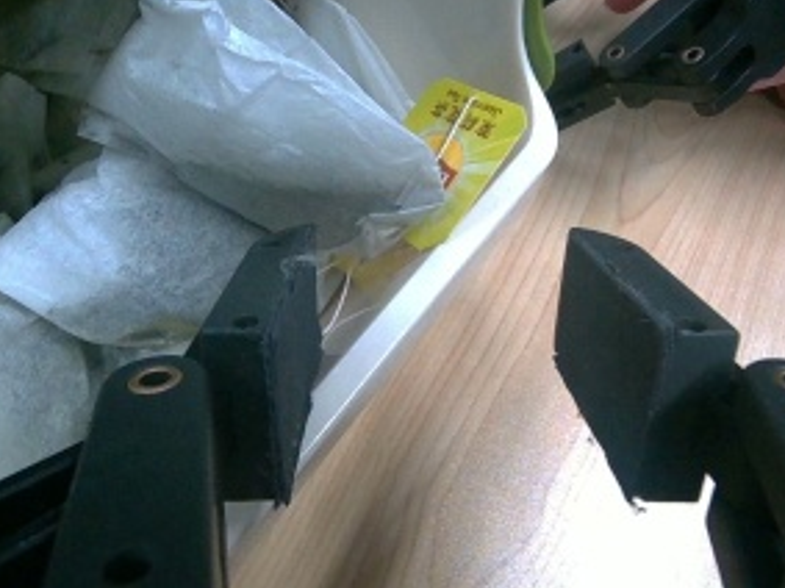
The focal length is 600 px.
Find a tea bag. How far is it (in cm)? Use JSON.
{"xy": [117, 259], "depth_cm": 10.5}
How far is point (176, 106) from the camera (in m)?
0.099
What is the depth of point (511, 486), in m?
0.145
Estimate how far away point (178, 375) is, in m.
0.068
